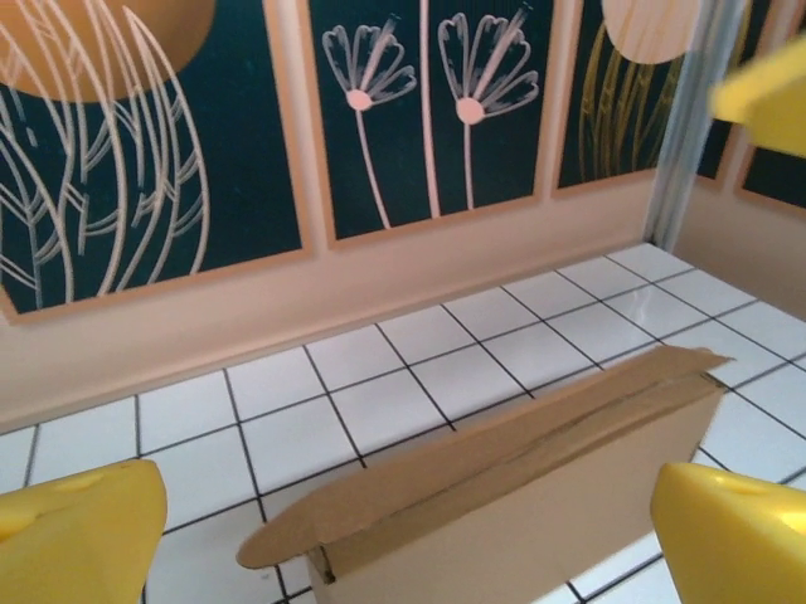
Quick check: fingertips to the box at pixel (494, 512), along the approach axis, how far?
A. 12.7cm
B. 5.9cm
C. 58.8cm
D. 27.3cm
A

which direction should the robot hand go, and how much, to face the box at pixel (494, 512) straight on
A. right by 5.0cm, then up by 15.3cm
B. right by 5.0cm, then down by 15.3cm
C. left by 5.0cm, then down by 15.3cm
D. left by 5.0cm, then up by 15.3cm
B

